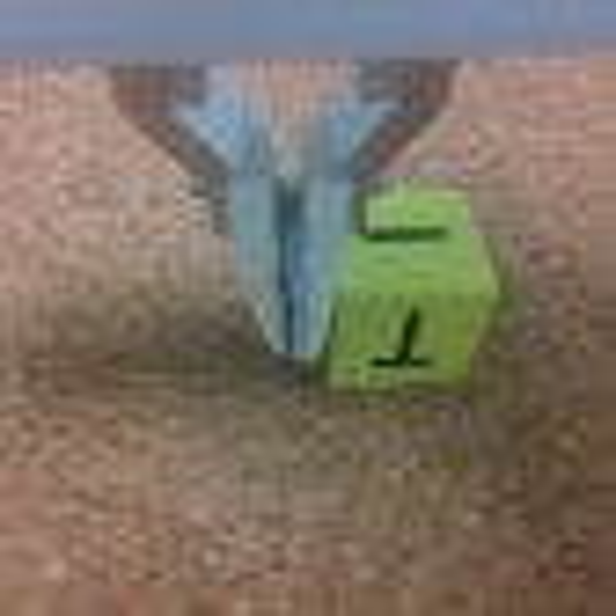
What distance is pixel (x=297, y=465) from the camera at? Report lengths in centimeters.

17.4 centimeters

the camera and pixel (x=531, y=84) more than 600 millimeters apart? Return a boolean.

false

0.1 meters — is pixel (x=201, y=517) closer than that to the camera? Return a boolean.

false

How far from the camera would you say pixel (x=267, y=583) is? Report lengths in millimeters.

156 millimeters

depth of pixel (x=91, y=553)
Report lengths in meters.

0.158 meters

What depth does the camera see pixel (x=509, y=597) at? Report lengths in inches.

6.2 inches

